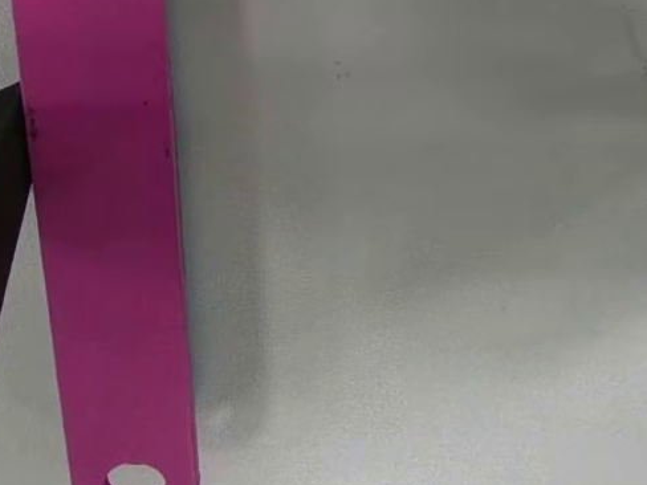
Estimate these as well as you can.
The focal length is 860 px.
Tell me how far into the scene the pink strip at (93, 114) sits, measured from the camera. Report lengths in cm. Just the number. Answer: 10.9
Looking at this photo, what's the depth of the spot at (65, 366)? Report lengths in cm. Just the number. Answer: 12.5
Camera-to-spot at (635, 115) range? Report lengths in cm. Just the number. Answer: 12.8
depth of the spot at (578, 183)
Report lengths in cm. Just the number. Answer: 13.2
